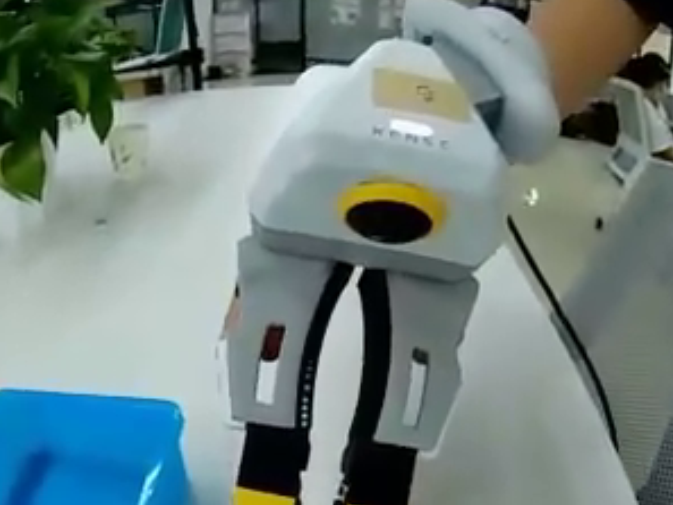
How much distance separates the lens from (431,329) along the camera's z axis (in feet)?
0.53

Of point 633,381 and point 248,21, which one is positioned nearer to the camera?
point 633,381

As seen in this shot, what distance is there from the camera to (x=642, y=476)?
25.0 centimetres

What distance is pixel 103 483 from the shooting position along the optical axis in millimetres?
221

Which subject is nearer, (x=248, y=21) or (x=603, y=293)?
(x=603, y=293)

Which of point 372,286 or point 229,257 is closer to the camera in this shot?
point 372,286

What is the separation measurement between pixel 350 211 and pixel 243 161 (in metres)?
0.68

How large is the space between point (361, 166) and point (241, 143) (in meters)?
0.81

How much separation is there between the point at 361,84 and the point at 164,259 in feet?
1.29

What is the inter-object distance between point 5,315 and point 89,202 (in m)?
0.29

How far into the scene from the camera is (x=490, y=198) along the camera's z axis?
0.383ft

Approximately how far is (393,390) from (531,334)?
254mm

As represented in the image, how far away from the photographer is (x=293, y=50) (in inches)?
242.82

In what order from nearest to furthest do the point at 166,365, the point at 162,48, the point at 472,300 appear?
the point at 472,300 < the point at 166,365 < the point at 162,48

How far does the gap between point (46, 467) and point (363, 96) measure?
0.27 m

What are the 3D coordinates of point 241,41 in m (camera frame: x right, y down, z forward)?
(-1.258, -2.975, 6.127)

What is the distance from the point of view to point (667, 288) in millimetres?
293

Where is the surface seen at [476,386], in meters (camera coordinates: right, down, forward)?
(0.097, 0.089, 0.308)

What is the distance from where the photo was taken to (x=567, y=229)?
100.26 inches

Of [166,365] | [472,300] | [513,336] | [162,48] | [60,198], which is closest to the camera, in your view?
[472,300]

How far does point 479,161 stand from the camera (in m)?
0.11

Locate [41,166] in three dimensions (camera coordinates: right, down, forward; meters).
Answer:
(-0.321, -0.107, 0.453)

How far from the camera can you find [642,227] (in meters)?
0.32
